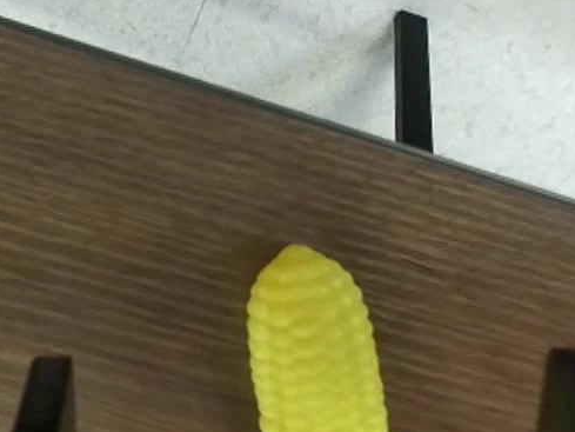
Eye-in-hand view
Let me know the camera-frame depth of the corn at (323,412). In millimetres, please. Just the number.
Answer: 220
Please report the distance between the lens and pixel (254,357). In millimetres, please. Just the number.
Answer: 225
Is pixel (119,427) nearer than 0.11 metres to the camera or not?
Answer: No.
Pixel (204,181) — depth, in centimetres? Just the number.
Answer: 22.9
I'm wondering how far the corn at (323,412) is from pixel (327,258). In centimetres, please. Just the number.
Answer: 3.9
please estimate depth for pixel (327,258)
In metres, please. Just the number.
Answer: 0.221
